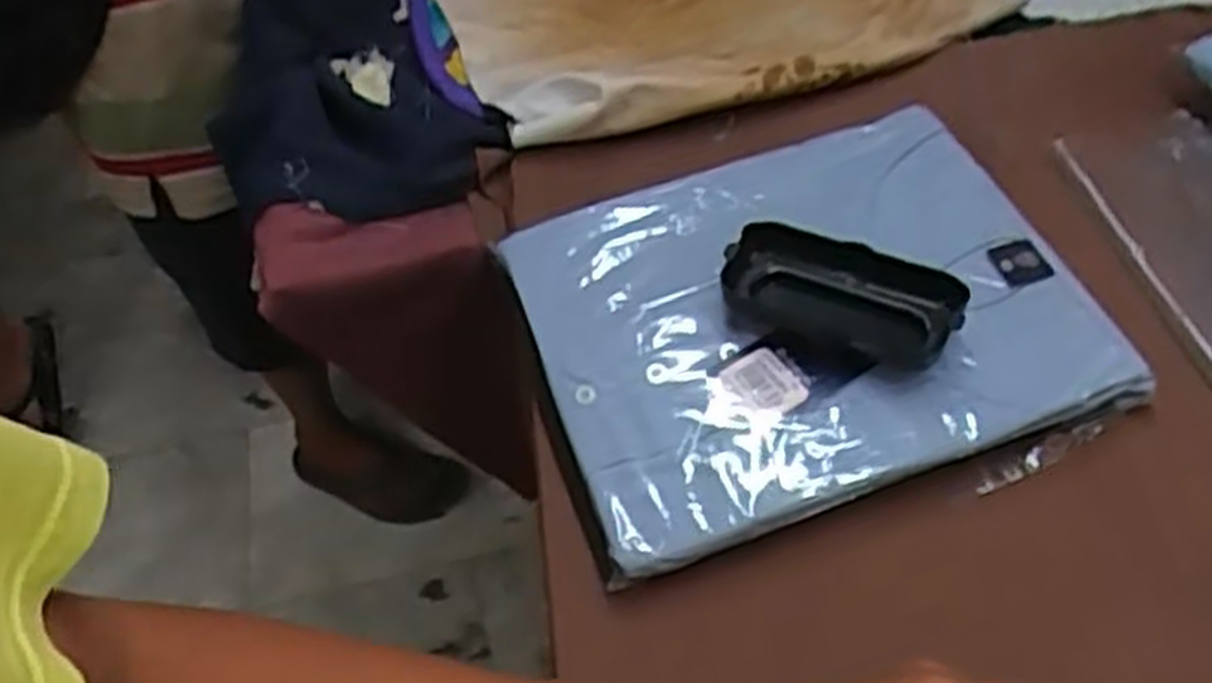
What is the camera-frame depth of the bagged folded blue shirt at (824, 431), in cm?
55.4
